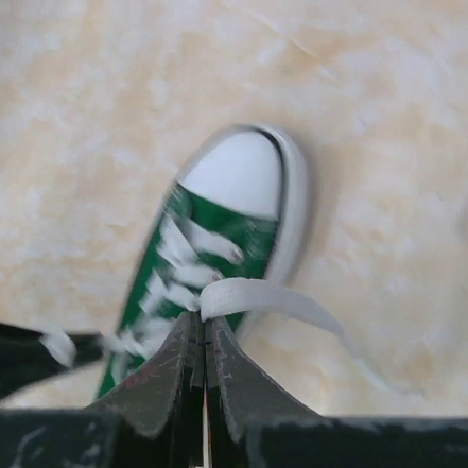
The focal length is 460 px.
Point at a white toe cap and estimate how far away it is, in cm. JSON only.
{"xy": [236, 175], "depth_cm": 26.3}
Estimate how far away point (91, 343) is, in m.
0.226
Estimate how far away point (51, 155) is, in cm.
37.7
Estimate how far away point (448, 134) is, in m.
0.264
